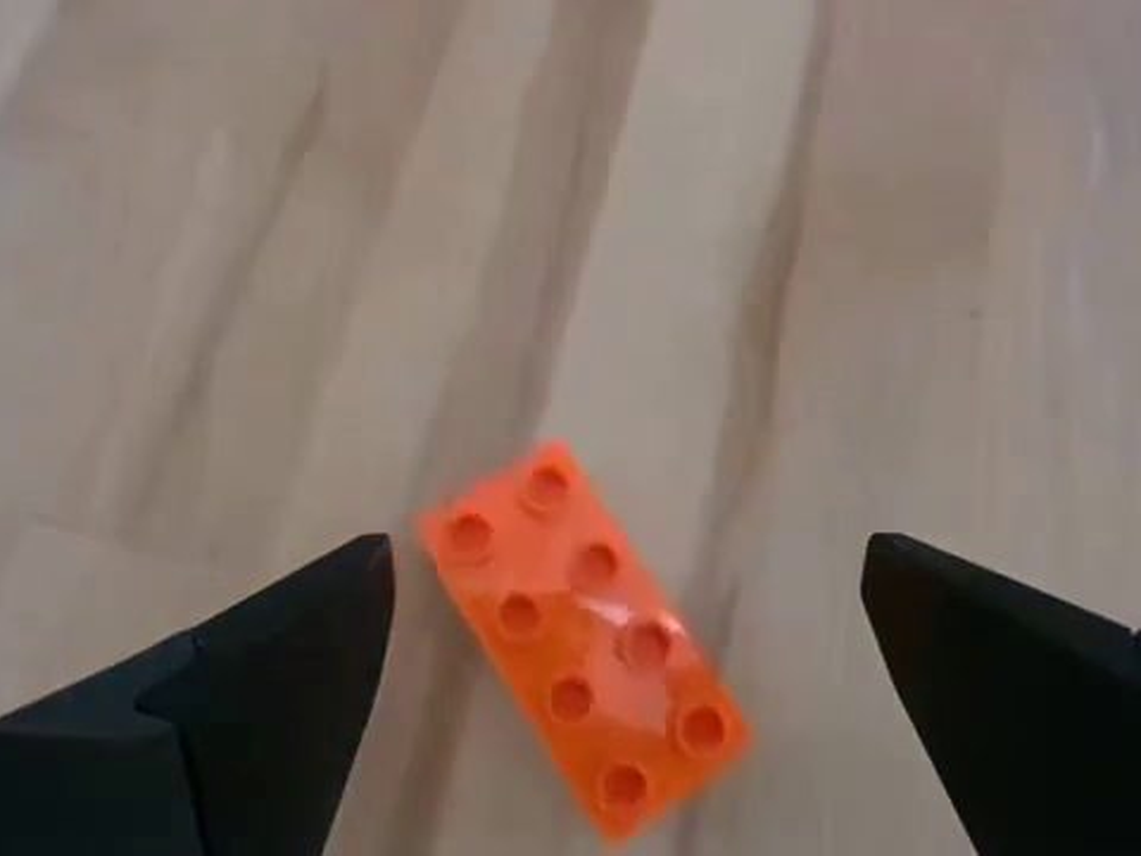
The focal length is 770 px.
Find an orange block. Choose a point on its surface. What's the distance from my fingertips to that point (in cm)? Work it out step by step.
Where the fingertips would meet: at (630, 561), depth ≈ 10.9 cm
Orange block: at (588, 669), depth ≈ 12.7 cm
Forward = object depth - fingertip depth = 12.7 - 10.9 = 1.8 cm
Right of the fingertips ≈ -0.5 cm
Down from the fingertips ≈ 2.1 cm
Distance = √(forward² + right² + down²) = √(1.8² + (-0.5)² + 2.1²) = 2.8 cm
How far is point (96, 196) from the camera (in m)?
0.166
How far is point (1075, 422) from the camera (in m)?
0.169
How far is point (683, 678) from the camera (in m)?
0.128
